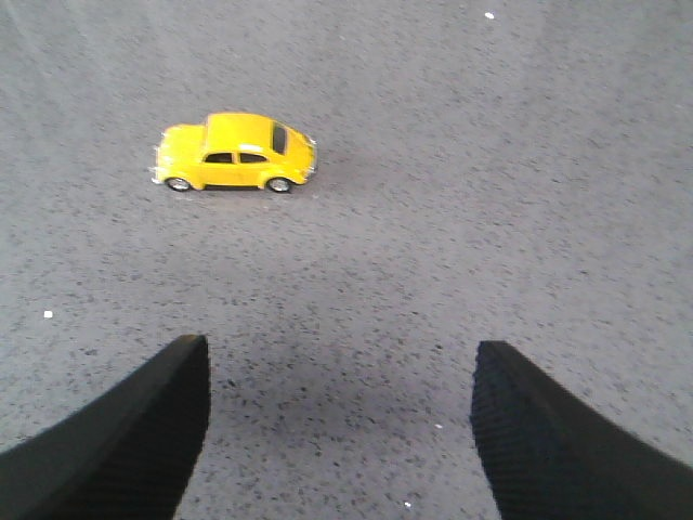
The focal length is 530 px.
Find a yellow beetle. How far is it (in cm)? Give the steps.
Position in the image: (239, 151)
Edges: (156, 151), (315, 153)
Size in the image = √((315 − 156)² + (153 − 151)²) = 159 px
Actual size ≈ 10.6 cm
Distance = focal length × actual size ÷ size in the image = 530 × 10.6 ÷ 159 = 35.3 cm
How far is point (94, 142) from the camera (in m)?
0.39
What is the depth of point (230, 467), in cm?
26.8
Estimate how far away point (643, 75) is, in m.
0.42
